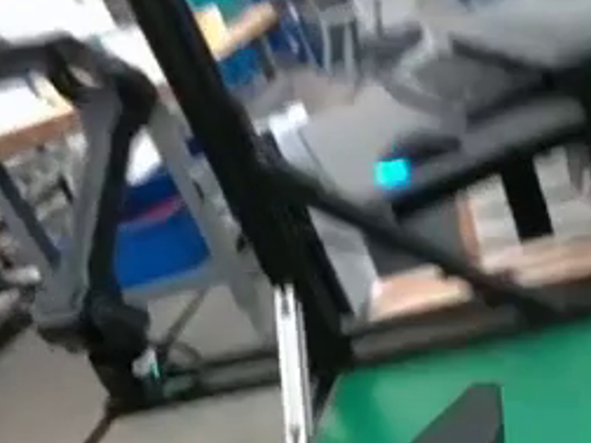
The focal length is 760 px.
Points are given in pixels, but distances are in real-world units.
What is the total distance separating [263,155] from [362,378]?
9.37 inches

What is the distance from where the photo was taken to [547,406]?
59.0 cm

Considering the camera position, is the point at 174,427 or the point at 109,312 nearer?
the point at 109,312

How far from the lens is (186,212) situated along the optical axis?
255.6 centimetres

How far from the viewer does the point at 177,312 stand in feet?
10.63

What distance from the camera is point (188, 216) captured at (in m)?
2.56

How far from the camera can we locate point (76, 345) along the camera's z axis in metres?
0.85

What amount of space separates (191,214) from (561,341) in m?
1.97

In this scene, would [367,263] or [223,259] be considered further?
[223,259]

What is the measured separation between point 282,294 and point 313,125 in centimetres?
77.3

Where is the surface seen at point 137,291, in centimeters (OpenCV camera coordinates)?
(-50.0, 23.6, 265.8)

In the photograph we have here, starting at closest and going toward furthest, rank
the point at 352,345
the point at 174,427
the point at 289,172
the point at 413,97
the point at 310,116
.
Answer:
1. the point at 289,172
2. the point at 352,345
3. the point at 413,97
4. the point at 310,116
5. the point at 174,427

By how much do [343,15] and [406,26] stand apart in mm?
385

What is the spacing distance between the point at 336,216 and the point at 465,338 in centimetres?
17.3

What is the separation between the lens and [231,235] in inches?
102.10

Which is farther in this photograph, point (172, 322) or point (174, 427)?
point (172, 322)

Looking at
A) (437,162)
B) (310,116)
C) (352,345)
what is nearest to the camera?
(352,345)

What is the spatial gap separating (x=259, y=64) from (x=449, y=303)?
3178mm

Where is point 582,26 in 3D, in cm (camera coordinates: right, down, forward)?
(42.0, -29.1, 108.6)

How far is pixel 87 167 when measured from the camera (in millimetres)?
843

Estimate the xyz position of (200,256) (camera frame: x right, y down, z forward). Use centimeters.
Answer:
(-29.4, 11.9, 260.5)

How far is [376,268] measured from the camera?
0.86 meters

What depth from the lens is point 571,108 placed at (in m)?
1.01
